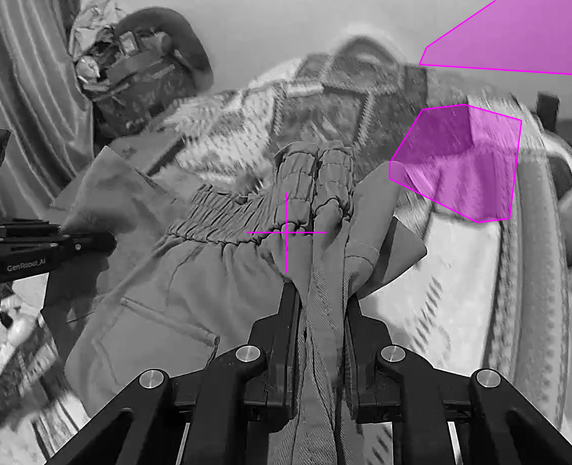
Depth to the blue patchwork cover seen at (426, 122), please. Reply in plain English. Somewhere near 19.2 in.
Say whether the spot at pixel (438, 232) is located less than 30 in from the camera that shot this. yes
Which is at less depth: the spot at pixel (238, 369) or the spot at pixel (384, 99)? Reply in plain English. The spot at pixel (238, 369), it seems.
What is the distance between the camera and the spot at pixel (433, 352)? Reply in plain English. Depth: 9.5 in.
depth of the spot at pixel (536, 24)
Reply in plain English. Approximately 31.5 in.
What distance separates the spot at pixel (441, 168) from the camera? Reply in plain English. Approximately 15.2 in.
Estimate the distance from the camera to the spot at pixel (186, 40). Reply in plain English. 54.2 in or so.
